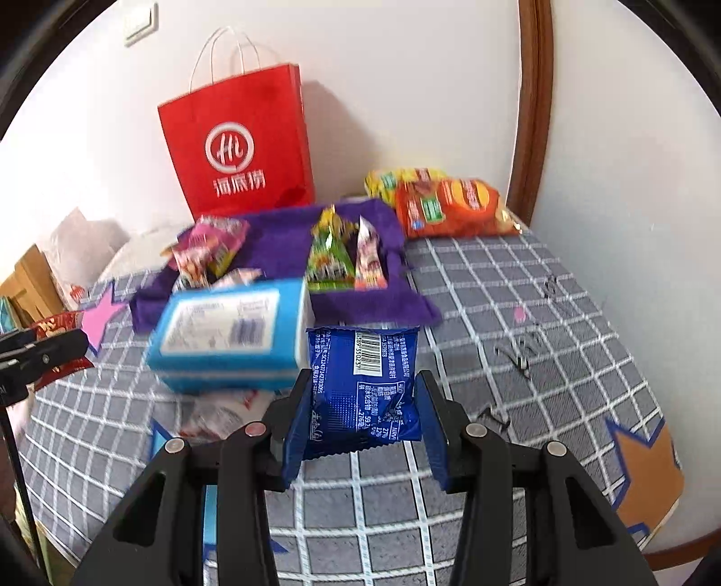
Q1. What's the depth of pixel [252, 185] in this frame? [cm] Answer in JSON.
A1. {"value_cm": 39.5}

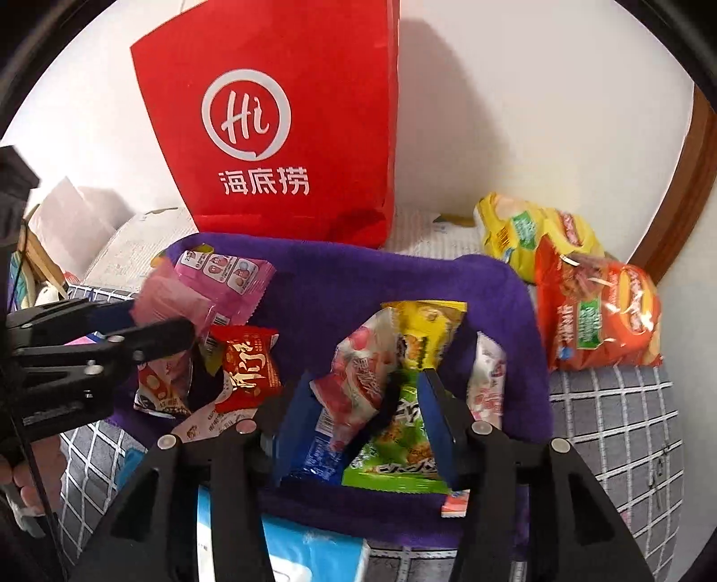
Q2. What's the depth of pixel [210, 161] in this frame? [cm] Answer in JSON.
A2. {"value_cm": 20.0}

